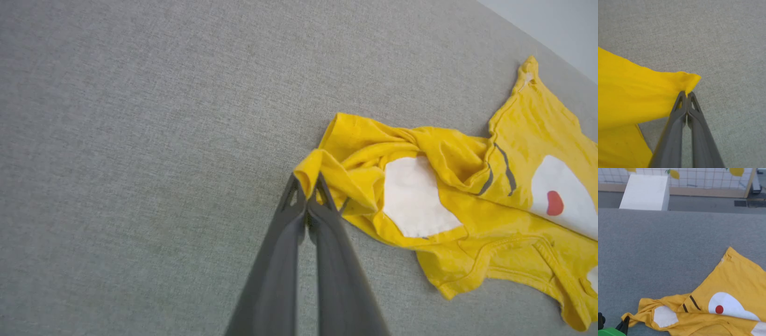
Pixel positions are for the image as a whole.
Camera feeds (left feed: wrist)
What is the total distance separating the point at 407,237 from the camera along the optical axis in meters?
0.155

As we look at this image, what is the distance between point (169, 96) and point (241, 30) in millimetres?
75

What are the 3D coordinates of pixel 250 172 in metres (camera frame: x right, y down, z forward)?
(-0.031, 0.008, 0.150)

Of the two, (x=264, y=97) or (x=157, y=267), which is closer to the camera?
(x=157, y=267)

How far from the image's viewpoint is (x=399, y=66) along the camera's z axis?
0.673 feet

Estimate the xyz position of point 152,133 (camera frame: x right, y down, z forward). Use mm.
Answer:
(-91, -17, 140)

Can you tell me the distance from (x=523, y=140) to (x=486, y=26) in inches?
6.45

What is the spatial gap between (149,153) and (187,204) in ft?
0.127

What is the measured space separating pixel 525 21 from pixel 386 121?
0.397m

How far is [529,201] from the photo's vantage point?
0.185m

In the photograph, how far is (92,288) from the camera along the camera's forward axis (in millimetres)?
118

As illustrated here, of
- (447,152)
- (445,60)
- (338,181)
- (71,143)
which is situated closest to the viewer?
(338,181)

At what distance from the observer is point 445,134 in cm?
17.3

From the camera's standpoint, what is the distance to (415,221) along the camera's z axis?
0.160m

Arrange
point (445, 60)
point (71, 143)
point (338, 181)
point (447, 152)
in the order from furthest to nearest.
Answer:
point (445, 60) → point (447, 152) → point (71, 143) → point (338, 181)

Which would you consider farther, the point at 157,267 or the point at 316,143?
the point at 316,143

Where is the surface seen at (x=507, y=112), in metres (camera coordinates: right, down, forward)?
(0.213, -0.049, 0.224)

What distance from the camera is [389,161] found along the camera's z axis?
164 mm

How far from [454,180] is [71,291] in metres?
0.252

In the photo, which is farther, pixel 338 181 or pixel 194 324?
pixel 194 324

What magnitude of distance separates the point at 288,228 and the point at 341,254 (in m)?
0.018

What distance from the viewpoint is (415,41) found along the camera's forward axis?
8.75 inches

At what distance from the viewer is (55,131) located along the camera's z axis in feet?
0.416
